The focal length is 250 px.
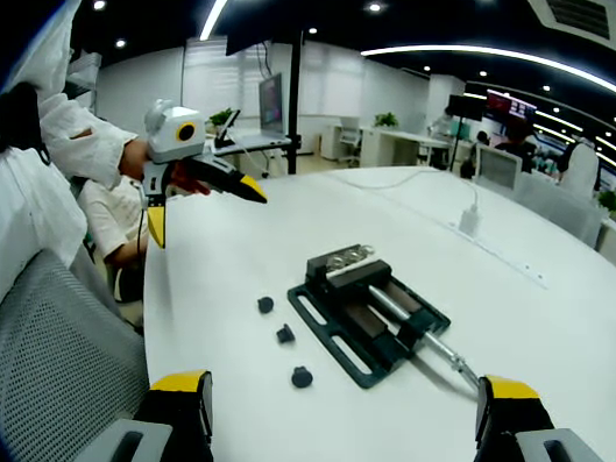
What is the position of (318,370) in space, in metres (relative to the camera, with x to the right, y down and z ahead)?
(0.007, 0.125, 0.197)

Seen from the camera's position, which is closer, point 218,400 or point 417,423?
point 417,423

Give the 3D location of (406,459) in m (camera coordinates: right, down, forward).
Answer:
(0.068, 0.169, 0.113)

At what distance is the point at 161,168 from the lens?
274 mm

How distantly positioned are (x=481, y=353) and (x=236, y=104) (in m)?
4.817

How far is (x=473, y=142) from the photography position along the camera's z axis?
3395 mm

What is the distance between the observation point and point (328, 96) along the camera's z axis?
467.9 centimetres

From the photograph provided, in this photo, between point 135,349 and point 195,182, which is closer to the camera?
point 135,349

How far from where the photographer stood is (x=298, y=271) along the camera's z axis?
335 millimetres

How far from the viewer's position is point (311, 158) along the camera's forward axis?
4.956 meters

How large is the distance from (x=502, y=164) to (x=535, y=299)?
6.501 ft

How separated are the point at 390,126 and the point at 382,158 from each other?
0.830 m

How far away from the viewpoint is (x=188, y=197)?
2.058 ft

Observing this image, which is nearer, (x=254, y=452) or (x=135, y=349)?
(x=254, y=452)

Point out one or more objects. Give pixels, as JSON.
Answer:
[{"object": "dark ceiling", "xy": [419, 12]}]

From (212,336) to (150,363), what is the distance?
0.078m

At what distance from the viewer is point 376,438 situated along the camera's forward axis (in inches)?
5.30

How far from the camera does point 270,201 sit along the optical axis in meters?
0.575
